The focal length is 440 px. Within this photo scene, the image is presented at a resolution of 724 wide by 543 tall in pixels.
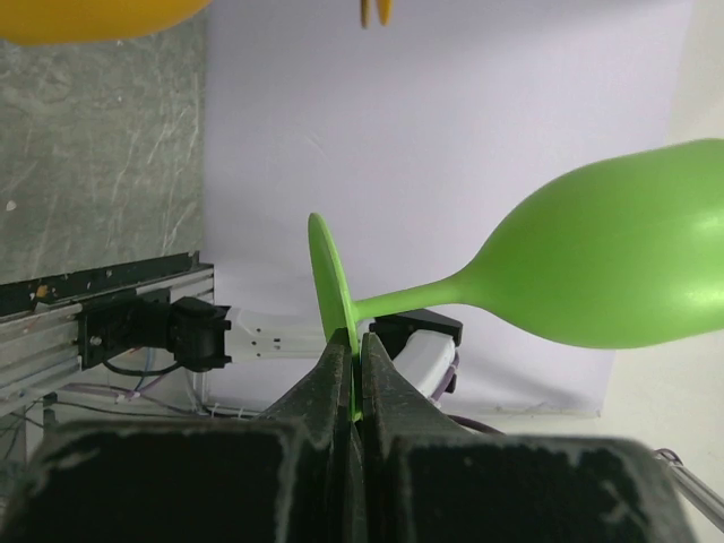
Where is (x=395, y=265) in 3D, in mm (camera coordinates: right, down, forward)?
(67, -18, 866)

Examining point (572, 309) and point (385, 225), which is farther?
point (385, 225)

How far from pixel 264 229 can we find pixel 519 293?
75.9 centimetres

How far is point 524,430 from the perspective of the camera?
0.942 metres

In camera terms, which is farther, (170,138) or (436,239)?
(436,239)

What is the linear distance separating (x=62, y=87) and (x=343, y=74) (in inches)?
19.41

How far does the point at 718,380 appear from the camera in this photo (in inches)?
36.66

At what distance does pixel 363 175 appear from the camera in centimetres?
84.5

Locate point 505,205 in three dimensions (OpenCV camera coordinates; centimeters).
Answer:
(27.3, -13.1, 83.8)

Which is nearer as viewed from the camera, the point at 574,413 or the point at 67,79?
the point at 67,79

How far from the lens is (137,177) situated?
0.608 metres

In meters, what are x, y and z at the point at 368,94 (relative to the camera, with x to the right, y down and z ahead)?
(0.013, -0.336, 0.824)

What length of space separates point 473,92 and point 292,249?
451 millimetres

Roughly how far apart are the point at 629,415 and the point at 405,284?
0.586m

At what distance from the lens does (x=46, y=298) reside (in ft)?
1.569

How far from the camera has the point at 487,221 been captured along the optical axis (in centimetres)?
84.4

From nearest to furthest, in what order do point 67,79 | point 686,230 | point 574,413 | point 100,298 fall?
1. point 686,230
2. point 67,79
3. point 100,298
4. point 574,413

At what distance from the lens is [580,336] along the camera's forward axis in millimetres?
164

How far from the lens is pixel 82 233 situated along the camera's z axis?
0.503 metres

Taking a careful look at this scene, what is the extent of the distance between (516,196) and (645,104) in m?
0.278

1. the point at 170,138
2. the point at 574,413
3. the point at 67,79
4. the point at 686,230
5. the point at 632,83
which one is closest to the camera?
the point at 686,230

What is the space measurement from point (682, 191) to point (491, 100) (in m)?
0.733

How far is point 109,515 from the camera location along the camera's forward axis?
3.3 centimetres
